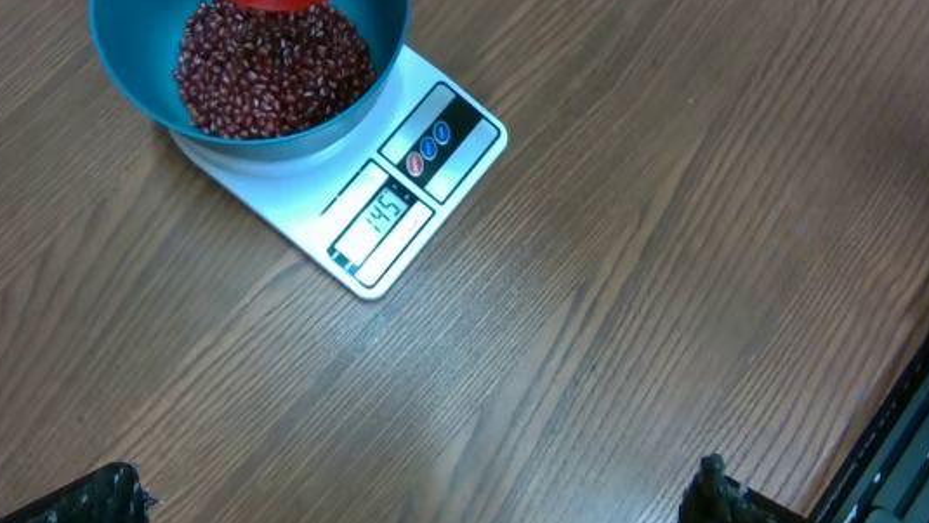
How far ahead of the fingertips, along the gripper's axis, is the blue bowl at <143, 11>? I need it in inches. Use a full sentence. Measured along the approach axis, the fingertips are short of the blue bowl at <143, 11> by 11.2 in.
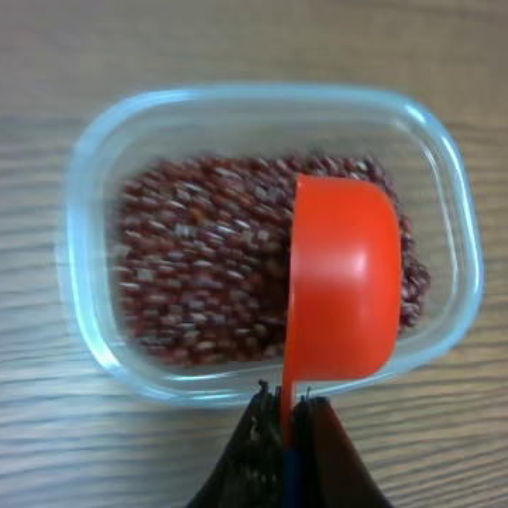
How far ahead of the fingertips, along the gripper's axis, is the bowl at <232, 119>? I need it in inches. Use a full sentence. Measured along the approach axis, the fingertips are short of the bowl at <232, 119> by 4.6 in.
